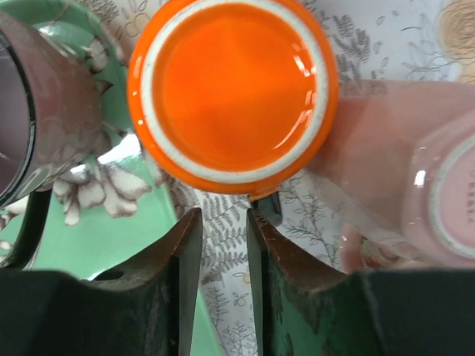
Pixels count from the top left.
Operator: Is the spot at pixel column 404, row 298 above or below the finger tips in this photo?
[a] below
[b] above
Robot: a
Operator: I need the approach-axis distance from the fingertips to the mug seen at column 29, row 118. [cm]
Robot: 0.8 centimeters
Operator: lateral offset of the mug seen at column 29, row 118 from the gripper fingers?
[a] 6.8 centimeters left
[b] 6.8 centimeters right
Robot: a
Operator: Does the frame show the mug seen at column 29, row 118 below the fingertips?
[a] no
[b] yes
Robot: a
